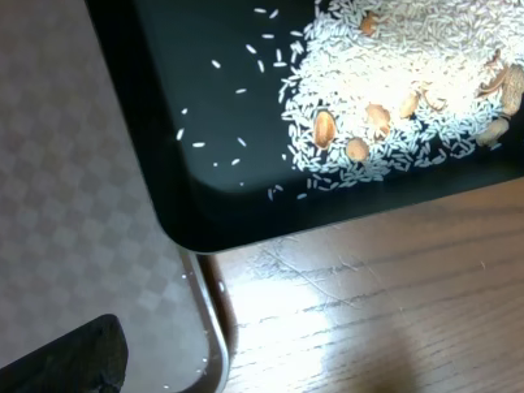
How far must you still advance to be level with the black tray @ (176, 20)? 18.1 cm
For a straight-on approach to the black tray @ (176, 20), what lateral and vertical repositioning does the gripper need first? 8.3 cm left, 6.3 cm up
